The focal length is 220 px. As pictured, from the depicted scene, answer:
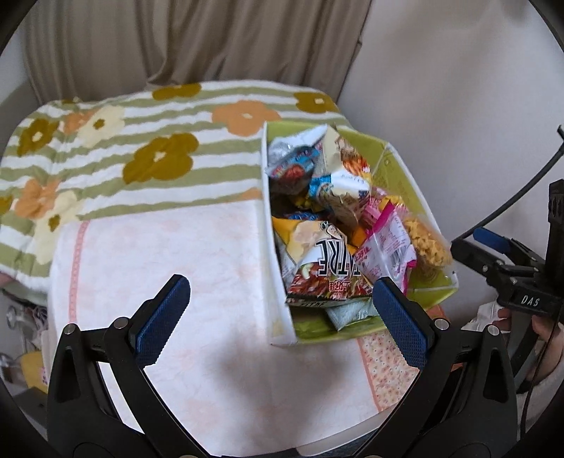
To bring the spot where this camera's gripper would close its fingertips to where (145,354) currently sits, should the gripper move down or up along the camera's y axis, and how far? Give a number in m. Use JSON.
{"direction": "down", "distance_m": 0.018}

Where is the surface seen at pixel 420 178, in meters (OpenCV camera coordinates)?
(0.590, -0.167, 0.786)

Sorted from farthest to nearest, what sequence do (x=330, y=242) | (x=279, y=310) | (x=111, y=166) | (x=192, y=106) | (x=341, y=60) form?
(x=341, y=60) → (x=192, y=106) → (x=111, y=166) → (x=330, y=242) → (x=279, y=310)

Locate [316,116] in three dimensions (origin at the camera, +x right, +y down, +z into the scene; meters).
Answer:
(0.158, -0.471, 0.937)

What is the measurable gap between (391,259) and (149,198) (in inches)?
24.02

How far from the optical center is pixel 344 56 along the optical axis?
103.0 centimetres

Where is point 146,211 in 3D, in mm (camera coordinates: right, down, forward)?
(-375, -16, 513)

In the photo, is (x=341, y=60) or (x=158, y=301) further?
(x=341, y=60)

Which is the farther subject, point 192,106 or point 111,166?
point 192,106

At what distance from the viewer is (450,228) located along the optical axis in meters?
0.66

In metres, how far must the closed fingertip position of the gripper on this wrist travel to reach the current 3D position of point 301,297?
0.06

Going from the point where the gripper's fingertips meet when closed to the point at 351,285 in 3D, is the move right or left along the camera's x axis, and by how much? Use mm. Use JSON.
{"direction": "right", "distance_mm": 68}

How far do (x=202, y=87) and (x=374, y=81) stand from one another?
90.9 centimetres

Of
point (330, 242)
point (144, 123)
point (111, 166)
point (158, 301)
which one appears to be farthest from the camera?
point (144, 123)

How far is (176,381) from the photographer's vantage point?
0.668 feet

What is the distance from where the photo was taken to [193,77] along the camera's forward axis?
3.356ft

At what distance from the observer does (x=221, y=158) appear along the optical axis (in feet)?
2.29

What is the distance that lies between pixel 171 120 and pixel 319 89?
0.96 m

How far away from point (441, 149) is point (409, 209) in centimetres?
59.7

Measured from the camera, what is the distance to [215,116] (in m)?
0.81

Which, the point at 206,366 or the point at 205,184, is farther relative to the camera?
the point at 205,184

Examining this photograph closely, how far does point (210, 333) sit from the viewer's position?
0.26m

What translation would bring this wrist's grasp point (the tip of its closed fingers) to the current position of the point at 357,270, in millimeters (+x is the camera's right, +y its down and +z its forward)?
(76, 19, 76)

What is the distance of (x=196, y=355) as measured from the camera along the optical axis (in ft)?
0.76

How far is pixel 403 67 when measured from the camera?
0.73m

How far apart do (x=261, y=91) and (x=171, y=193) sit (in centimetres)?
73.5

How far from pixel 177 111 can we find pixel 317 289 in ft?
3.16
